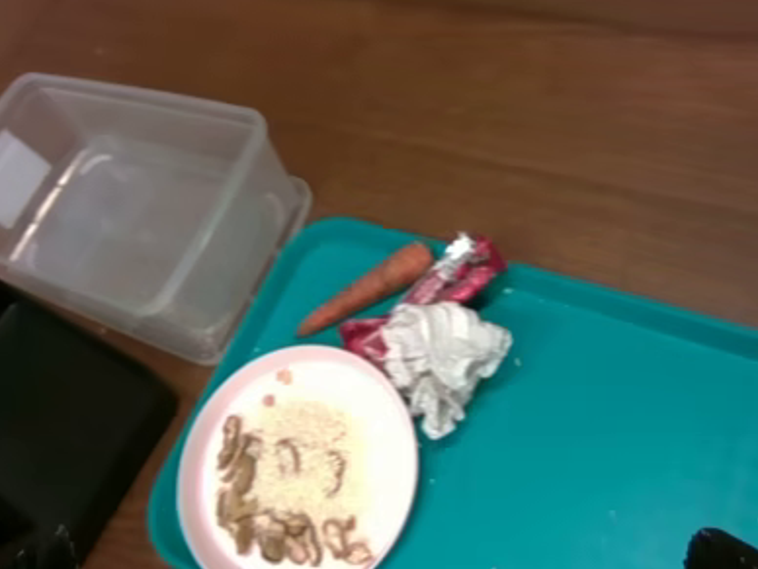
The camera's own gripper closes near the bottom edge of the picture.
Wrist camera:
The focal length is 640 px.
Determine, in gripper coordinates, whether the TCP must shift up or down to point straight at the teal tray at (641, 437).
Down.
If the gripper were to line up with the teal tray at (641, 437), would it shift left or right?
Right.
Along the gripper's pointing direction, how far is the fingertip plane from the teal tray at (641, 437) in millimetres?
~274 mm.
